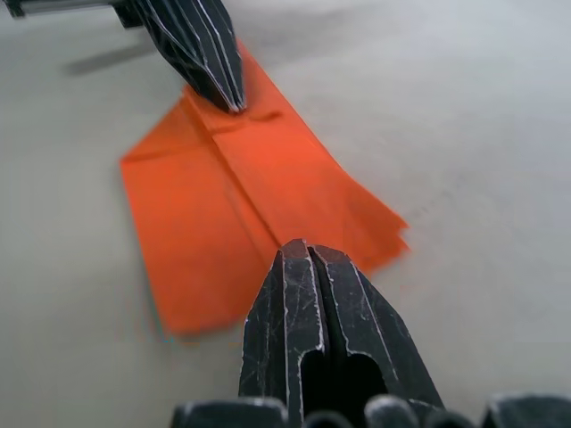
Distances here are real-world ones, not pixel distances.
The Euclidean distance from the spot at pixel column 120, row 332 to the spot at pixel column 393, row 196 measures 0.095 m.
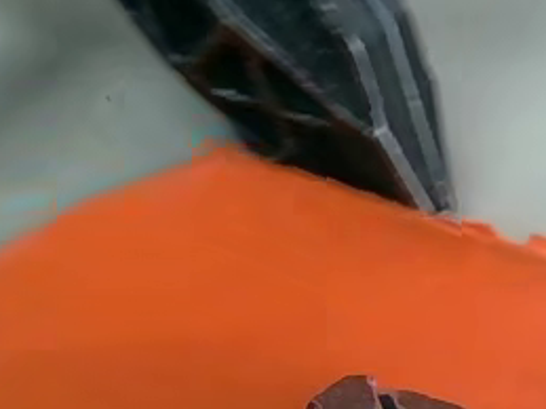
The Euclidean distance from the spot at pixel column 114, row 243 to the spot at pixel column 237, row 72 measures 0.029 m.
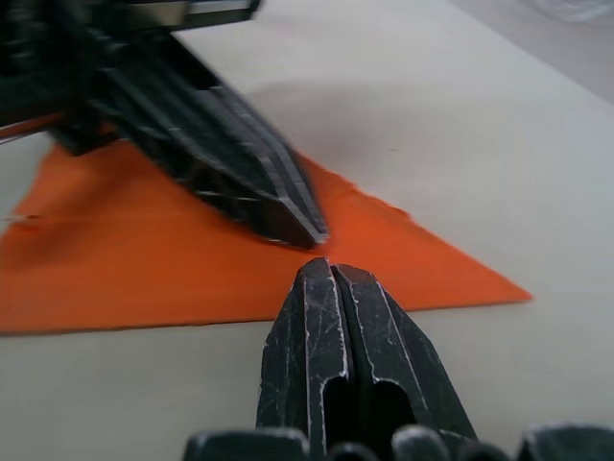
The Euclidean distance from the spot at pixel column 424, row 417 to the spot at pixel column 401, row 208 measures 0.073 m.
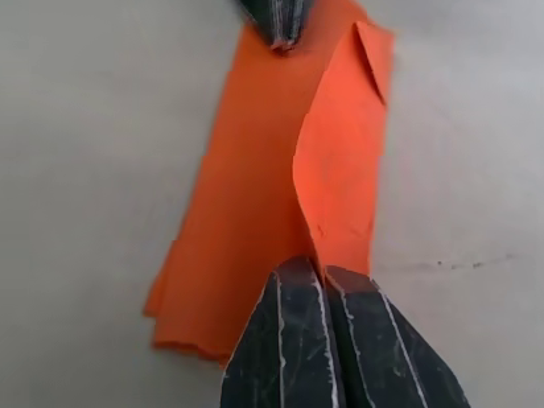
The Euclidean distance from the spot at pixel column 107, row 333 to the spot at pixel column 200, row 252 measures 0.024 m.
